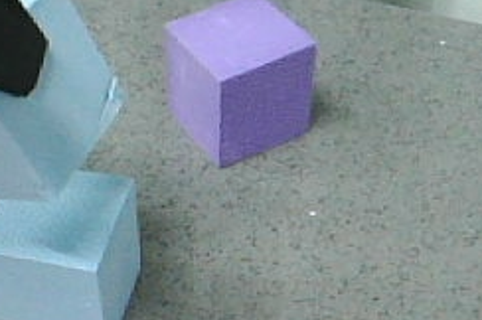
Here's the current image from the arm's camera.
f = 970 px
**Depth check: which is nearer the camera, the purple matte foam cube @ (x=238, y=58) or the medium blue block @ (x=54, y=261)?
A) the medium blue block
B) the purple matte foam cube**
A

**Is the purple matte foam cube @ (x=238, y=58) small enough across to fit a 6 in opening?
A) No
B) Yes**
B

